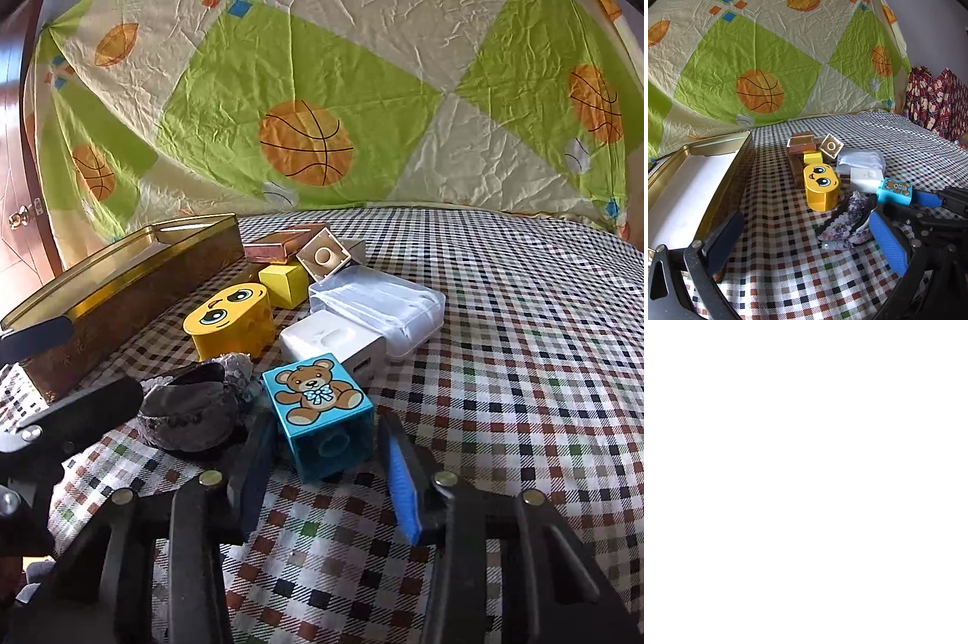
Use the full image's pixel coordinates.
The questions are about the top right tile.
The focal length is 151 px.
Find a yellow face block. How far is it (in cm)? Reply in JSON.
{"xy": [821, 187], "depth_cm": 16.3}
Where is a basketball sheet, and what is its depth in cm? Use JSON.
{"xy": [761, 91], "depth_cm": 42.3}
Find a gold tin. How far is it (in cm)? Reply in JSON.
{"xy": [687, 157], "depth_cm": 29.3}
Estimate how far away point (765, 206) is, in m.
0.178
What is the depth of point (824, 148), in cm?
24.4
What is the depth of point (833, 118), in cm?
53.1
